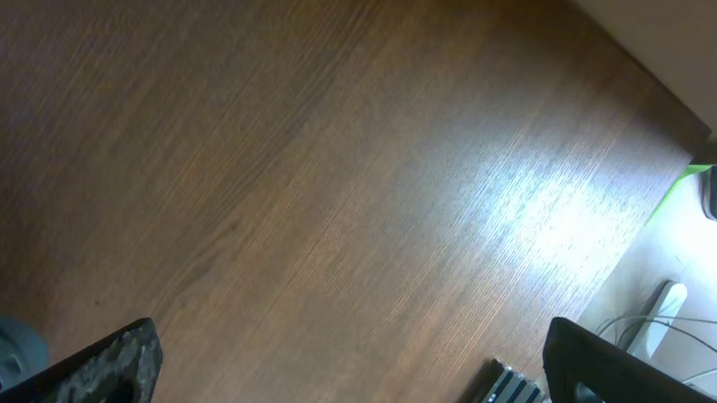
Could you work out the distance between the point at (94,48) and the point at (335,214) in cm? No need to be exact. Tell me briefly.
Measured in 3D, the distance from the point at (94,48) to the point at (335,214) is 26 centimetres.
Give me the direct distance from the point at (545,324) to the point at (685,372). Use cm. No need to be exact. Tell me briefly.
As the crow flies, the point at (545,324) to the point at (685,372) is 156 centimetres.
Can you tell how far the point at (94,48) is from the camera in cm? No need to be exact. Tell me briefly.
The distance from the camera to the point at (94,48) is 33 centimetres.
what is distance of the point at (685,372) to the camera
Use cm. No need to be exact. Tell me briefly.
The point at (685,372) lies at roughly 144 centimetres from the camera.
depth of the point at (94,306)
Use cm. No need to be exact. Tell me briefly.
Looking through the camera, the point at (94,306) is about 35 centimetres away.
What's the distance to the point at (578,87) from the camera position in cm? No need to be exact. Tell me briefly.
In camera coordinates, the point at (578,87) has a depth of 40 centimetres.
